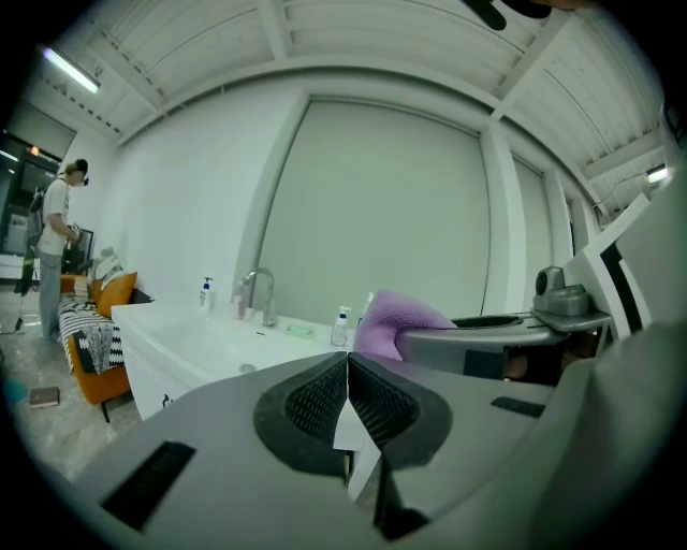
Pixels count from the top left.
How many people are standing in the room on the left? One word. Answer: One
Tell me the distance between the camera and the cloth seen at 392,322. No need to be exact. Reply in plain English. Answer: Looks like 4 inches.
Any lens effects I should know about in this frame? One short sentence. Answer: Yes, it's a strong fisheye view with dark, rounded corners.
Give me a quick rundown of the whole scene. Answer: A wide fisheye view over grey gripper jaws shows a white sink with a curved faucet and pump bottles, plus a purple cloth held by another grey arm or gripper on the right. To the left, someone in a cap and light clothes stands by an orange sofa with a black-and-white striped throw. The room has white walls, a large pale panel behind the sink and a white beamed ceiling.
